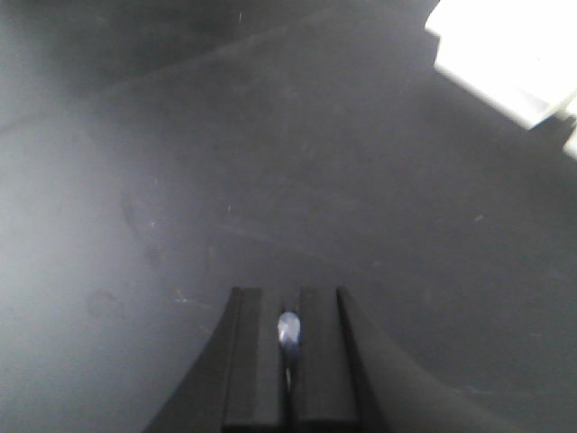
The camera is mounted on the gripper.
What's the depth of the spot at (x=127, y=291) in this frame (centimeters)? 32.5cm
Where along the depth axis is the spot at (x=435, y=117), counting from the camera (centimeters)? 46.8cm
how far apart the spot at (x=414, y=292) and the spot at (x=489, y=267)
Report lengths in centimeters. 6.9cm
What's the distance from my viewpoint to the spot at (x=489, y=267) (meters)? 0.355m
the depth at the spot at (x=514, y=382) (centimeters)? 29.9cm
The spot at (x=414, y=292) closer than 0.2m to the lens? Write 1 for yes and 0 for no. 0
